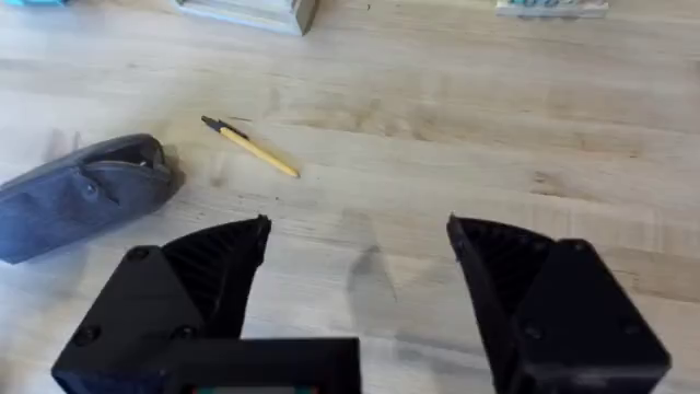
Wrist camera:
Q1. What's the depth of pixel (300, 226) in this frame in inches?
A1. Maybe 18.3 in.

Q2. What's the depth of pixel (385, 231) in this frame in inches?
A2. Maybe 17.9 in.

Q3. What's the depth of pixel (455, 177) in this frame in inches?
A3. Maybe 18.1 in.

Q4. What's the depth of pixel (81, 64) in this frame in inches?
A4. Maybe 21.3 in.

Q5. What's the depth of pixel (273, 266) in this frame in inches?
A5. Maybe 18.0 in.

Q6. What's the depth of pixel (374, 178) in this frame in inches?
A6. Maybe 18.4 in.

Q7. How far back from the lens is pixel (661, 184) in inches?
A7. Depth: 17.2 in.

Q8. Calculate the distance from pixel (374, 178) to pixel (661, 184). Give it in inches.
A8. Estimated: 12.3 in.

